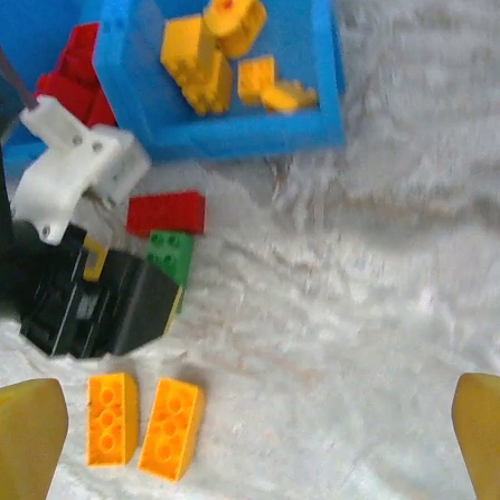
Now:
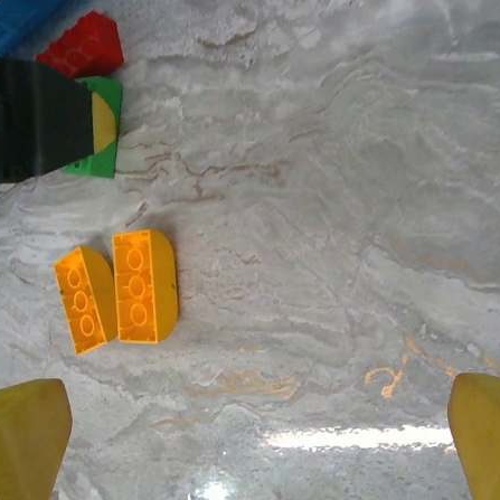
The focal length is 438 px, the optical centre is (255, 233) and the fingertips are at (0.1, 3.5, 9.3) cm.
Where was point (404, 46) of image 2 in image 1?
[421, 334]
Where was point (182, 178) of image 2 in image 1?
[228, 347]
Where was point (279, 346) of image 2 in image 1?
out of view
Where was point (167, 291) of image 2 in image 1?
[192, 438]
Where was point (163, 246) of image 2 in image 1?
[201, 400]
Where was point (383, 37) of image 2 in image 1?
[408, 321]
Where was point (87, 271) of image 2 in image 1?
[124, 396]
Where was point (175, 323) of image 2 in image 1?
[188, 465]
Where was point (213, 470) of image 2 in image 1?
out of view
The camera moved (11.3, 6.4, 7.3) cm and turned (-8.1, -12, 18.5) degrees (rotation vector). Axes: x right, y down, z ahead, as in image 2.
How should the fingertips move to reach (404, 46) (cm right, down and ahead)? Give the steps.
Match in image 1: (421, 334)
Lens distortion: small
Without the rotation = (421, 334) rotated by (8.1, 12, -18.5) degrees = (549, 200)
Disparity in y = 200 - 46 = 154 px
Pixels from centre = 200 - 233 = -33 px
Depth = (focal length * move down - pixels from centre * move ahead) / disparity = (438 * 6.4 - (-33) * 7.3) / 154 = (2803.2 - (-240.9)) / 154 = 3044.1 / 154 = 19.8 cm
Right of the camera = (x - centre x) * depth / focal length = (404 - 255) * 19.8 / 438 = 6.7 cm
Down from the camera = (y - centre y) * depth / focal length = (46 - 233) * 19.8 / 438 = -8.5 cm
From the fingertips = (right, down, depth) - fingertips = (6.7, -8.5, 19.8) - (0.1, 3.5, 9.3) = (6.6, -12.0, 10.5) cm
Between the fingers? no
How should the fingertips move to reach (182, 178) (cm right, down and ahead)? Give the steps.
Match in image 1: (228, 347)
Lens distortion: small
Without the rotation = (228, 347) rotated by (8.1, 12, -18.5) degrees = (346, 273)
Disparity in x = 346 - 182 = 164 px
Pixels from centre = 346 - 255 = 91 px
Depth = (focal length * move right - pixels from centre * move ahead) / disparity = (438 * 11.3 - 91 * 7.3) / 164 = (4949.4 - 664.3) / 164 = 4285.1 / 164 = 26.1 cm
Right of the camera = (x - centre x) * depth / focal length = (182 - 255) * 26.1 / 438 = -4.4 cm
Down from the camera = (y - centre y) * depth / focal length = (178 - 233) * 26.1 / 438 = -3.3 cm
From the fingertips = (right, down, depth) - fingertips = (-4.4, -3.3, 26.1) - (0.1, 3.5, 9.3) = (-4.5, -6.8, 16.8) cm
Between the fingers? no
